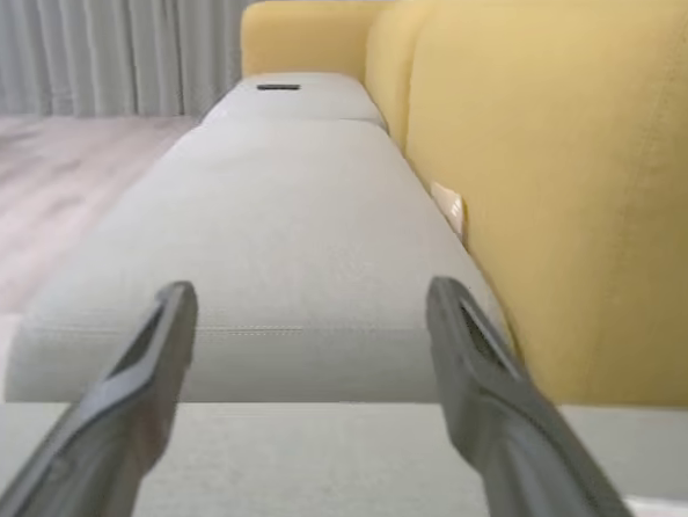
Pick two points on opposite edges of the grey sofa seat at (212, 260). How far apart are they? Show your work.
True span: about 51.9 cm
Endpoints: (63, 260), (471, 260)
Span in the image = 471 - 63 = 408 px
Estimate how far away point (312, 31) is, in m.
2.72
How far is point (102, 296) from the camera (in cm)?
62.7
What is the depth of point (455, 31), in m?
1.07
